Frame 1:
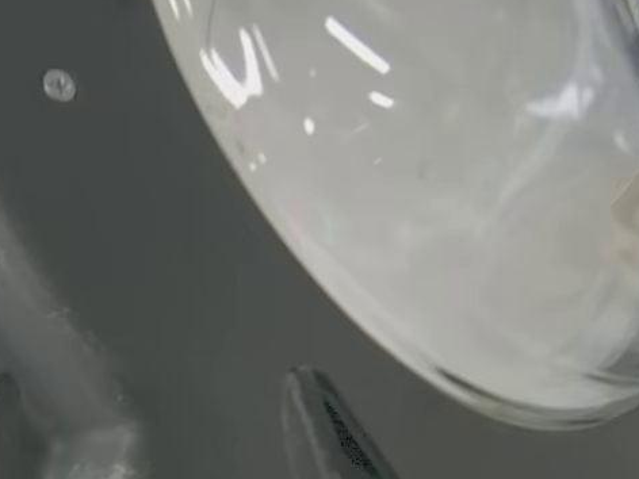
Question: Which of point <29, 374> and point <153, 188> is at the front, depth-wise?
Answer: Point <29, 374>.

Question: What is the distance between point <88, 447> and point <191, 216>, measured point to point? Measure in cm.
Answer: Around 4.8 cm.

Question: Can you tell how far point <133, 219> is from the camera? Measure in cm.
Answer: Around 12.2 cm.

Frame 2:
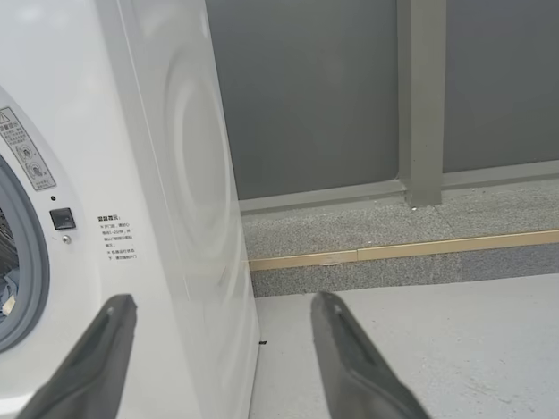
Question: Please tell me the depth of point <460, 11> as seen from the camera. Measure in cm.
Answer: Around 114.2 cm.

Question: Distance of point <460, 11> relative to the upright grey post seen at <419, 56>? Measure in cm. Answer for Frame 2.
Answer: Around 15.2 cm.

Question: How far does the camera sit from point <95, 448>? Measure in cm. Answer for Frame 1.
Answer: Around 10.8 cm.

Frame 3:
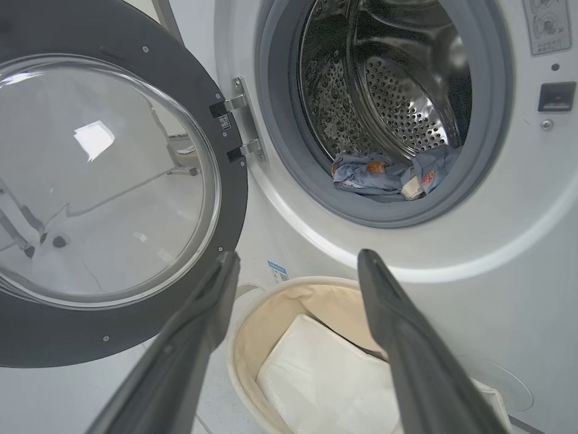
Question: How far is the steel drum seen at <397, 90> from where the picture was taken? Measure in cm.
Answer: Around 64.8 cm.

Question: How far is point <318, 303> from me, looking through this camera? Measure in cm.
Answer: Around 52.9 cm.

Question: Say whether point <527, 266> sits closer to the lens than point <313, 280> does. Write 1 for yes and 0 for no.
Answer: 1

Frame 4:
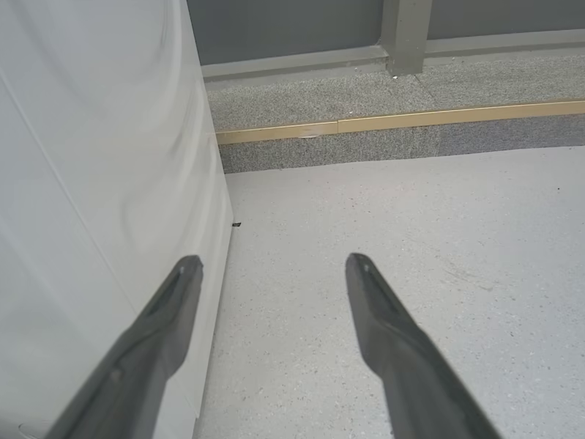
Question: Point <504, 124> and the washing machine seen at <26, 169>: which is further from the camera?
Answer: Point <504, 124>.

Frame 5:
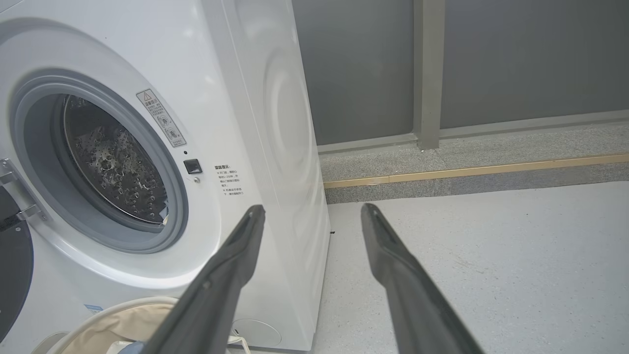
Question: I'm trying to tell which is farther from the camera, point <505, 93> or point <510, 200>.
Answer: Point <505, 93>.

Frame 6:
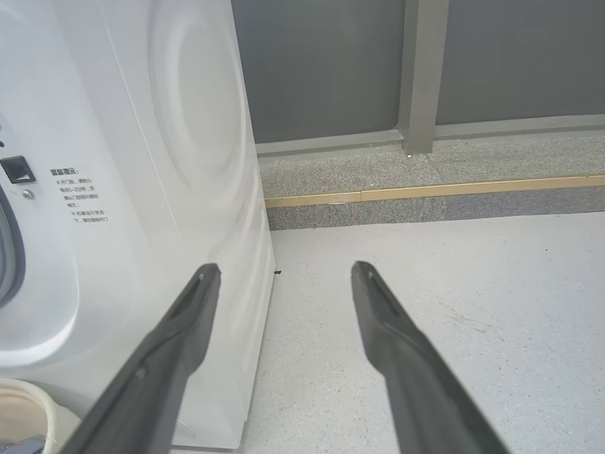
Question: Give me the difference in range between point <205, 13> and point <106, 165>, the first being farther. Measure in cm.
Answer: Around 17.0 cm.

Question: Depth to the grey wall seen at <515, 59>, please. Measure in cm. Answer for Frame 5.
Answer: Around 94.4 cm.

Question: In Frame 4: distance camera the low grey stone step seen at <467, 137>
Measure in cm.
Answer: Around 83.9 cm.

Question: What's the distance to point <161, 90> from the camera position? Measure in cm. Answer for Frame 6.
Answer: Around 29.3 cm.

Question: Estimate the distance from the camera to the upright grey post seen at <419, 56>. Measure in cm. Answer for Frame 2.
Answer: Around 112.2 cm.

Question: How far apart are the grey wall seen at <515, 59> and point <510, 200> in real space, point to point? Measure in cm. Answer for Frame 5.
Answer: Around 57.3 cm.

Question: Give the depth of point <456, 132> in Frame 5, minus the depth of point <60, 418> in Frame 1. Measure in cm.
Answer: 100.5 cm.

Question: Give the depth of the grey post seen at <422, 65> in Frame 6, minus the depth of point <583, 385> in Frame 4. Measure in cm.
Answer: 47.4 cm.

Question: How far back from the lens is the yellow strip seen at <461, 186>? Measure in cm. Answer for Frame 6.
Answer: Around 91.3 cm.

